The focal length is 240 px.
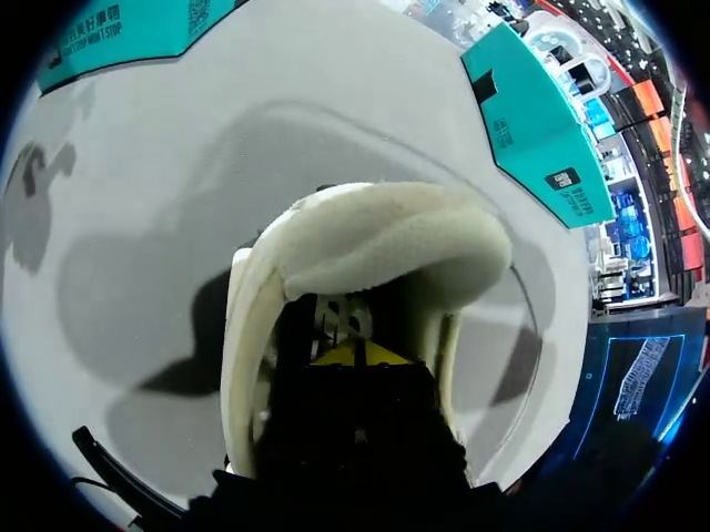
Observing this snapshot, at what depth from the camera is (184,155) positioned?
0.393 ft

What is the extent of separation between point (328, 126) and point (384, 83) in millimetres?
105

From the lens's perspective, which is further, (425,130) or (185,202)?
(425,130)

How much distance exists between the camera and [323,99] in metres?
0.17

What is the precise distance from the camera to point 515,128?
22.7 cm

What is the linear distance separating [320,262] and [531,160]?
0.32 metres

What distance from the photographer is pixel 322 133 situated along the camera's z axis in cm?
16.5

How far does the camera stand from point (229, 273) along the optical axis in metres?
0.13

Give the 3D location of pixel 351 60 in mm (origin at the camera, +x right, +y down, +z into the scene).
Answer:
(-7, -217, 193)

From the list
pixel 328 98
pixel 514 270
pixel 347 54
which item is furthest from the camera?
pixel 514 270

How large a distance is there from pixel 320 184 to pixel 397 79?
0.18 metres

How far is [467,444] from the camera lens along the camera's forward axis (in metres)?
0.18

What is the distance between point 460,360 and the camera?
189 millimetres

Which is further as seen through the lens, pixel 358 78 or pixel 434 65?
pixel 434 65

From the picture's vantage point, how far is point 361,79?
0.633 ft

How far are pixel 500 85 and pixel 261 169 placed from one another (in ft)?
1.18

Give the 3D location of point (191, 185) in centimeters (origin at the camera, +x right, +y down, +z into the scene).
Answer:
(-10.9, -4.6, 12.1)

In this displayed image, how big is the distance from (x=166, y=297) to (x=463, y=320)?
0.764 ft

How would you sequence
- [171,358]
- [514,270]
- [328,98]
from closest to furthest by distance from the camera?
[171,358]
[328,98]
[514,270]

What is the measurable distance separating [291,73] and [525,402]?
20.32 inches

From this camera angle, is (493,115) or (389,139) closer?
(389,139)

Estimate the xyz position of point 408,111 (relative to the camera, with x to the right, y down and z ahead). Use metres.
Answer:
(0.054, -0.153, 0.211)

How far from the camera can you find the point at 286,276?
6.6 centimetres
